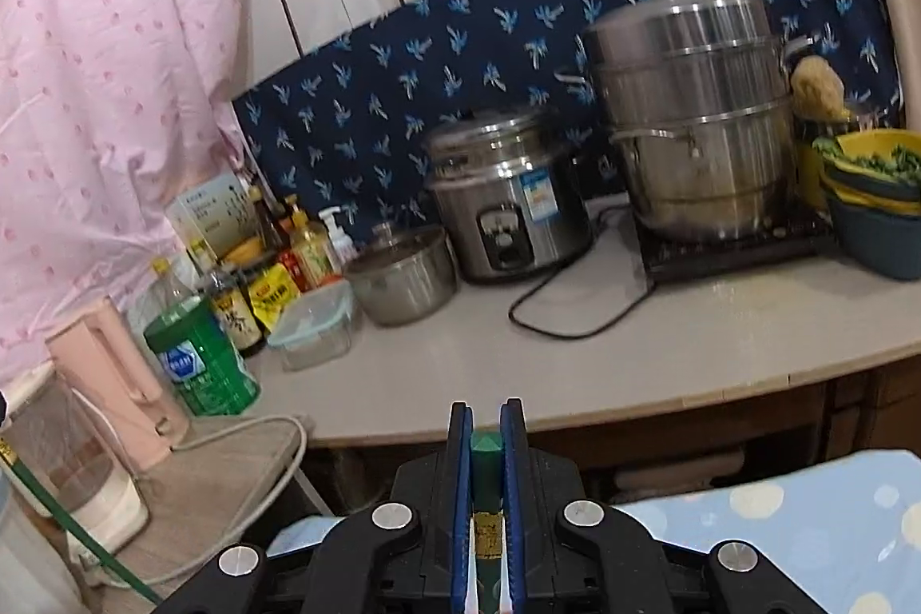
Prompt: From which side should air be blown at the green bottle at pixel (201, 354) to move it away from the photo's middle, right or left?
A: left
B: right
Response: B: right

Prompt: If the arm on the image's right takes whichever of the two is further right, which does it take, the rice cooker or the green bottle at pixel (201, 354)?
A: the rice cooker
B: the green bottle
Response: A: the rice cooker

